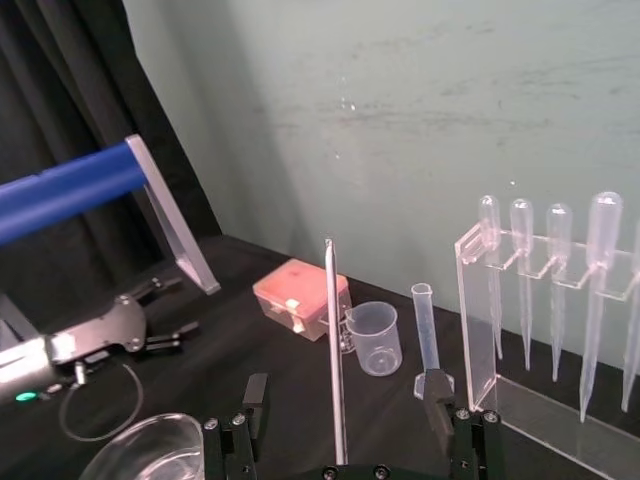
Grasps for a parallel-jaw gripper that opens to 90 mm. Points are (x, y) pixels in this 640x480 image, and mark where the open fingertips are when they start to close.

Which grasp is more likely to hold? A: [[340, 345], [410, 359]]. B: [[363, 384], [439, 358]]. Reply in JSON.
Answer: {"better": "A", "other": "misses"}

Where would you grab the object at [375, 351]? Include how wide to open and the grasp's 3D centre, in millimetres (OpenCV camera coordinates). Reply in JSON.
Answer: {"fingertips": [[344, 358], [412, 345]], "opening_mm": 74, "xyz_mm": [59, 115, 426]}

